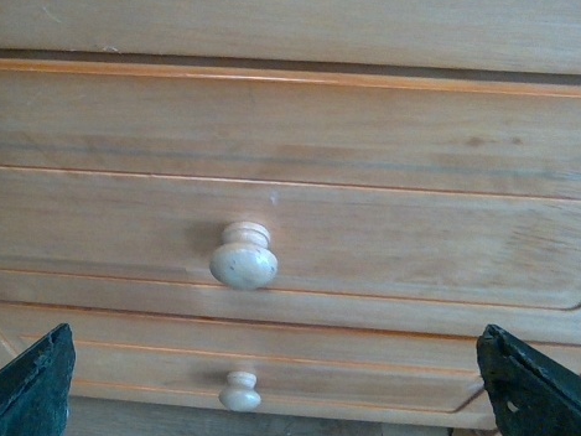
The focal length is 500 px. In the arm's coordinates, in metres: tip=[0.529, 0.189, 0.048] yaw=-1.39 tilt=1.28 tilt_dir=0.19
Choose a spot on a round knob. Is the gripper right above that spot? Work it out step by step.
Round knob: at (243, 257)
Spot straight below the gripper: below the image
Gap right in the image: about -0.004 m
Gap up in the image: about 0.060 m
Image right, in the arm's axes = (cos(yaw), sin(yaw)) = (cos(-1.39), sin(-1.39)) = (0.180, -0.984)
Image up, in the arm's axes = (-sin(yaw), cos(yaw)) = (0.984, 0.180)
Move = gap right * image right + gap up * image up = -0.004 * (0.180, -0.984) + 0.060 * (0.984, 0.180) = (0.058, 0.015) m
New position = tip + move = (0.529, 0.189) + (0.058, 0.015) = (0.587, 0.204) m
Length of the move = sqrt(0.058^2 + 0.015^2) = 0.060 m
Lined up (within 0.02 m)? 0.060 >= 0.02, so no
